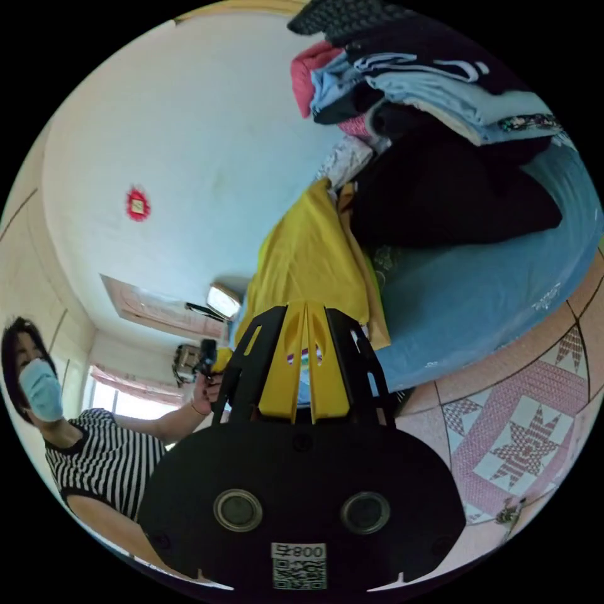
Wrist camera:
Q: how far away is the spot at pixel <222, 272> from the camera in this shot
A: 176 centimeters
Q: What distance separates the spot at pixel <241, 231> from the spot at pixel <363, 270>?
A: 136 centimeters
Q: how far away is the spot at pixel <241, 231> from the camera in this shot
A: 138 centimeters
